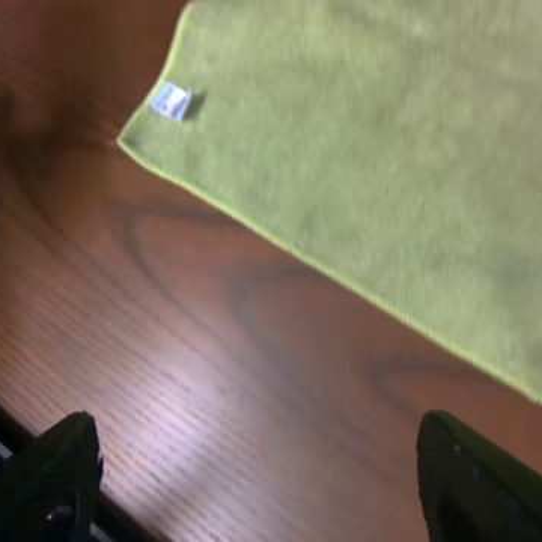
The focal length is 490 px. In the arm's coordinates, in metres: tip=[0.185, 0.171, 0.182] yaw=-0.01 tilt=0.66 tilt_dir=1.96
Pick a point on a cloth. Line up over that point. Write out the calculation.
Cloth: at (468, 145)
Going straight down, the gripper lands at: (350, 385)
Error right in the picture ≈ 0.071 m
Error up in the picture ≈ 0.135 m
Picture right, in the arm's axes = (cos(yaw), sin(yaw)) = (cos(-0.01), sin(-0.01)) = (1.000, -0.010)
Picture up, in the arm's axes = (-sin(yaw), cos(yaw)) = (0.010, 1.000)
Move = error right × picture right + error up × picture up = 0.071 × (1.000, -0.010) + 0.135 × (0.010, 1.000) = (0.072, 0.134) m
Target = tip + move = (0.185, 0.171) + (0.072, 0.134) = (0.257, 0.305) m
Distance to move = √(0.072² + 0.134²) = 0.152 m
Already lined up (within 0.02 m)? 0.152 ≥ 0.02, so no
